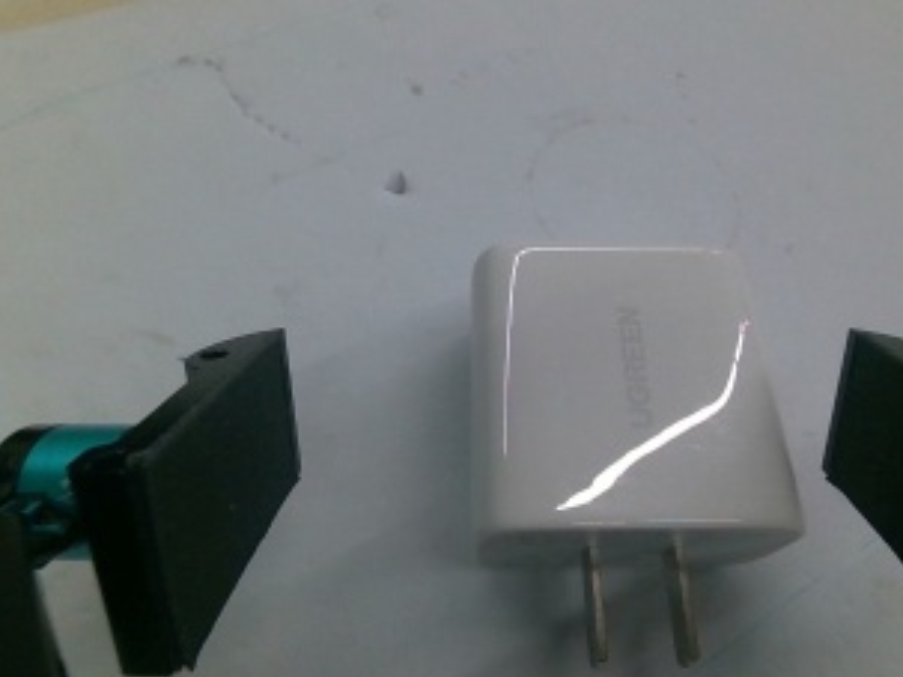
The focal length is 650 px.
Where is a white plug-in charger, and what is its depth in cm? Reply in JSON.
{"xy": [627, 404], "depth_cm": 9.5}
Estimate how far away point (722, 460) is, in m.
0.091
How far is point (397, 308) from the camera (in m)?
0.132
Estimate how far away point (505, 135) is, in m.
0.158
